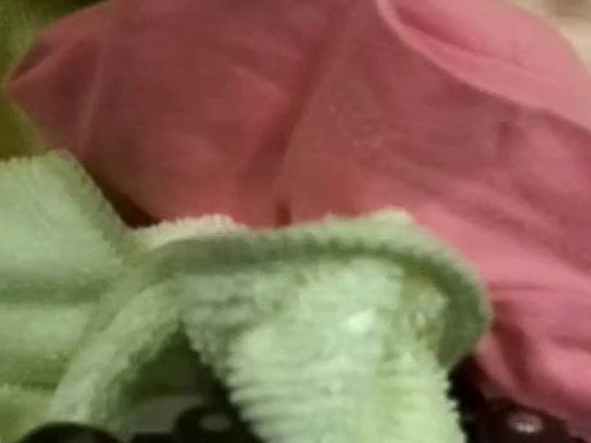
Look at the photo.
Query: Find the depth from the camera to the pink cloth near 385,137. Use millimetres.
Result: about 135 mm
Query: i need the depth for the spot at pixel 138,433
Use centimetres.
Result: about 12.9 cm
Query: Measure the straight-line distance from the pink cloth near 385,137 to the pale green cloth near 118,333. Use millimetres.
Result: about 47 mm
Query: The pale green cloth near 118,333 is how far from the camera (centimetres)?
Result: about 13.0 cm
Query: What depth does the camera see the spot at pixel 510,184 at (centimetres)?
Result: about 13.3 cm
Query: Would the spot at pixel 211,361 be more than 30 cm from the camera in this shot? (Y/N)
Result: N
